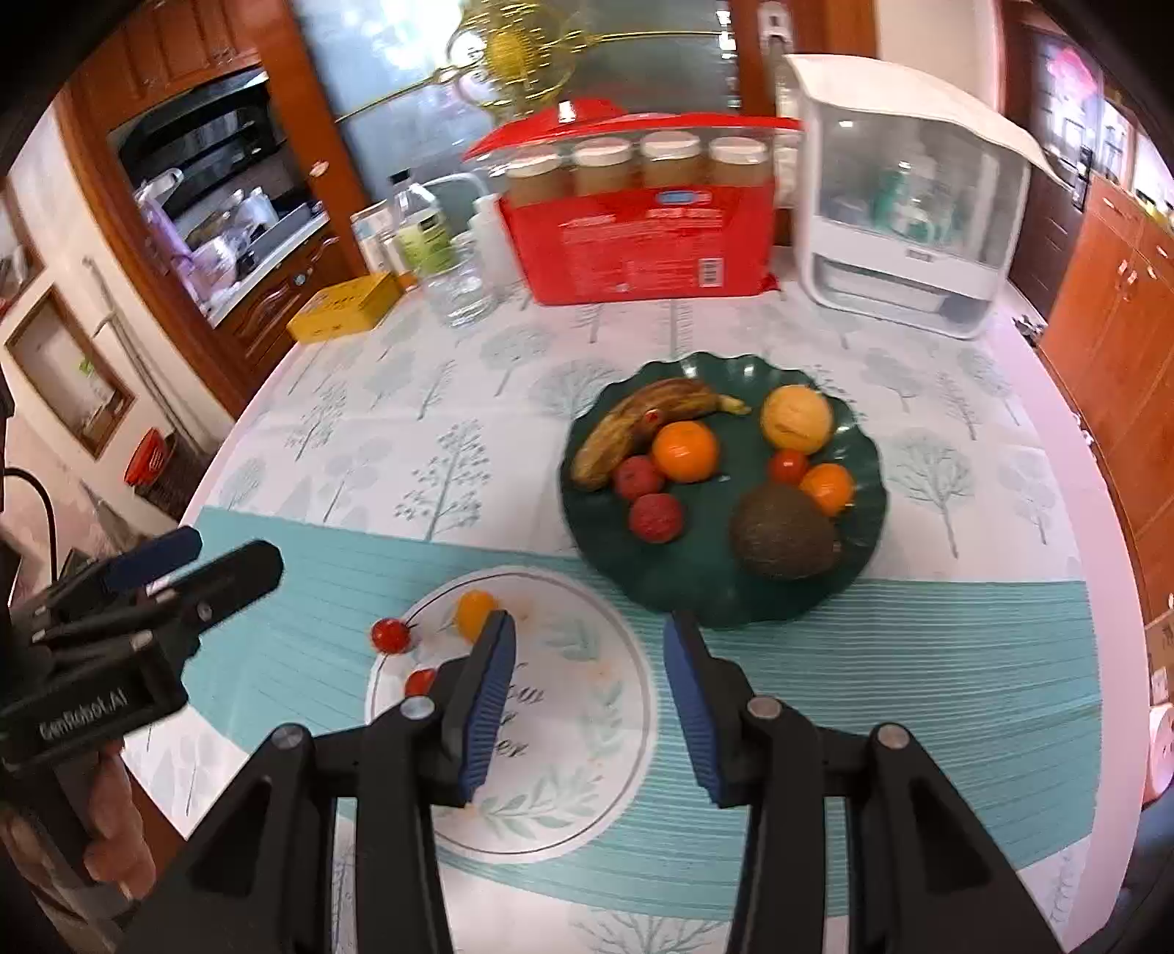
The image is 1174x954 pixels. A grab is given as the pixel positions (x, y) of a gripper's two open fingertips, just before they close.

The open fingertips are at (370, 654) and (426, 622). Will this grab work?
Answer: Yes

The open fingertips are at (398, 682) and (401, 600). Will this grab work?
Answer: Yes

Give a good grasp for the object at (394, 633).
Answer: [[383, 669], [412, 611]]

